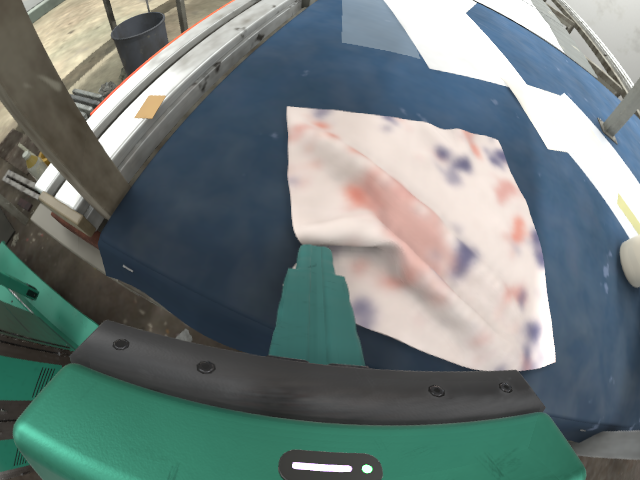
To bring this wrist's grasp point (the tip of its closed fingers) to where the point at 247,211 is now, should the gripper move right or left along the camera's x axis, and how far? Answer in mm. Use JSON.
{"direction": "left", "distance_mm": 50}

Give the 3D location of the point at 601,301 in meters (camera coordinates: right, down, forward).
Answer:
(0.314, 0.069, 0.237)

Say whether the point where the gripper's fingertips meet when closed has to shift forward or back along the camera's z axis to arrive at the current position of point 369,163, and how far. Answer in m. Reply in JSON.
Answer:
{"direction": "forward", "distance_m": 0.032}

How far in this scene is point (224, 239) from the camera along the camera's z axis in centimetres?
21.6

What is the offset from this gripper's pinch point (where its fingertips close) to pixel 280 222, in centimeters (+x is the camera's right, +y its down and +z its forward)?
(-2.5, -2.8, 2.0)

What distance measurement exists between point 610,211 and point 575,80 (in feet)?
1.38

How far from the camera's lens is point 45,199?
0.20 meters

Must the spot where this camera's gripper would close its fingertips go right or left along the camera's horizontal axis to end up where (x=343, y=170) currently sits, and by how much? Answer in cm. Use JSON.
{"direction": "right", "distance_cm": 2.3}

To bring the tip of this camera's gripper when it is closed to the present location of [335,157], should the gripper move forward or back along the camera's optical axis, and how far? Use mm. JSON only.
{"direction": "forward", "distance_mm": 38}

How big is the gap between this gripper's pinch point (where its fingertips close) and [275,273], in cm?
2.8

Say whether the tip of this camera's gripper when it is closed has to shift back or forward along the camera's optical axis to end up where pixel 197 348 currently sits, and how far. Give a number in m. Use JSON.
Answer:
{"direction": "back", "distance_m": 0.136}

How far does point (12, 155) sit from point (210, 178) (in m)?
1.74

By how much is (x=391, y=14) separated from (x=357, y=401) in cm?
55.9

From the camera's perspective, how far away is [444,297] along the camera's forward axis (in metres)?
0.19

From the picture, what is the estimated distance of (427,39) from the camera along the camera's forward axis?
39.0cm

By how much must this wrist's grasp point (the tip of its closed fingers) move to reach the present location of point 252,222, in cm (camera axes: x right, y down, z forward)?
(-4.6, -2.8, 1.7)

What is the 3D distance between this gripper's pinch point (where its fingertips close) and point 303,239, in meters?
0.02

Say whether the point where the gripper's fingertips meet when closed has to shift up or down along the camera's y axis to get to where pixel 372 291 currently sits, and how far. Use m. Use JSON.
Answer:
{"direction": "down", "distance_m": 0.021}

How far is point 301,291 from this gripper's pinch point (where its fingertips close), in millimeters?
72

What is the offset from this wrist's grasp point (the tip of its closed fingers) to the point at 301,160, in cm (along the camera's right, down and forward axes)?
(-1.1, -8.2, 4.4)
